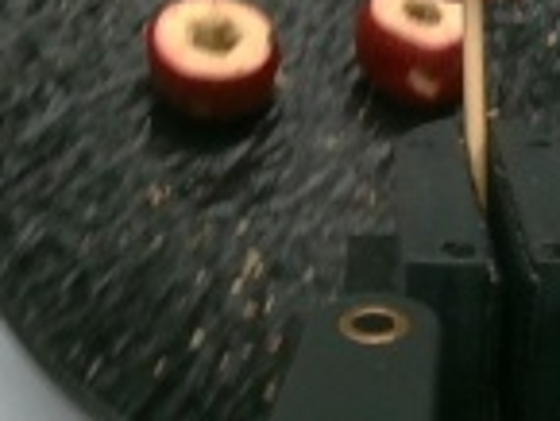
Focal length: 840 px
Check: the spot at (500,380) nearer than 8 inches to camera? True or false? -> true
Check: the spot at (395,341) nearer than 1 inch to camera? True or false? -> false
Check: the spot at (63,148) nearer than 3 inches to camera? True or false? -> false
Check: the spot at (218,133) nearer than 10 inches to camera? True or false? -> true
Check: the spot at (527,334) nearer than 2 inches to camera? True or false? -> false
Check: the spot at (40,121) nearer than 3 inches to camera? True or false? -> false
